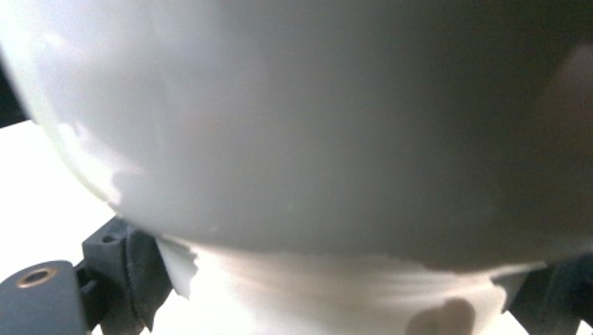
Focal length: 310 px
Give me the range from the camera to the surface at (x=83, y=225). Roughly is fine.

roughly 25 centimetres

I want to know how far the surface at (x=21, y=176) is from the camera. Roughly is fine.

roughly 32 centimetres

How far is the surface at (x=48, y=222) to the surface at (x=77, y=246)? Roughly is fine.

roughly 5 centimetres

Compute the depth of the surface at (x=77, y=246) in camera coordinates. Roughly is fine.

roughly 23 centimetres

